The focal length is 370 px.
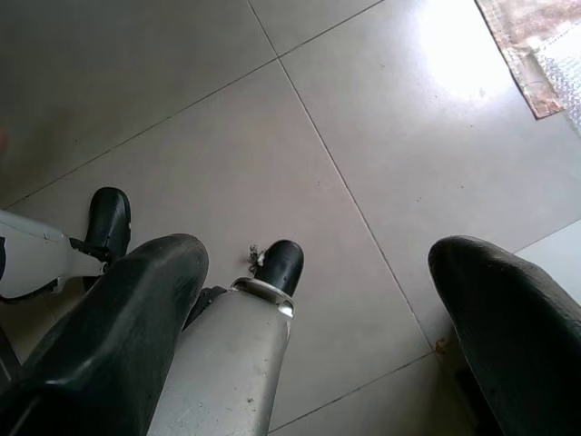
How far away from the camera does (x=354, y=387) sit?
2.123 ft

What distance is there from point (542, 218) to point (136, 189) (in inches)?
28.07

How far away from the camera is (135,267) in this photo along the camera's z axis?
0.235 ft

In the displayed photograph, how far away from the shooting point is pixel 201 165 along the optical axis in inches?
25.85

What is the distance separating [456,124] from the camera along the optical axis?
639 mm

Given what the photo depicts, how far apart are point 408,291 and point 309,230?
20.3 centimetres

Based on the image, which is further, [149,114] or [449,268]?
[149,114]

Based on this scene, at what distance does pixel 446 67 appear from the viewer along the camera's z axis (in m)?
0.640

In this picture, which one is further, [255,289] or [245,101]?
[245,101]

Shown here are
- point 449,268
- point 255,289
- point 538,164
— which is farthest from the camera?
point 538,164

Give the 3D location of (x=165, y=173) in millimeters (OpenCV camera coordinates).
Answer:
(-222, -70, 659)

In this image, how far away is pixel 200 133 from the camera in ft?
2.154

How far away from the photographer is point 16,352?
672 mm

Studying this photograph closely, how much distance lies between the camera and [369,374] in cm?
64.6

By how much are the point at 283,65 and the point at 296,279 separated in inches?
14.76

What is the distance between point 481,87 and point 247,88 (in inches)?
16.09

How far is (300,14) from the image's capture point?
25.60 inches

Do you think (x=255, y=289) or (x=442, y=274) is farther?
(x=255, y=289)

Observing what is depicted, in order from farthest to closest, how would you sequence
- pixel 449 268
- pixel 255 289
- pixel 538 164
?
pixel 538 164 > pixel 255 289 > pixel 449 268

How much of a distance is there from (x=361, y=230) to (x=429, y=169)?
159 mm

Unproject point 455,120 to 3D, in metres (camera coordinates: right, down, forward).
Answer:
(0.288, -0.161, 0.639)

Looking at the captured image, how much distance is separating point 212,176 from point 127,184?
156mm

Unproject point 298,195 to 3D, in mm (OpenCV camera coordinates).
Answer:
(15, -30, 651)
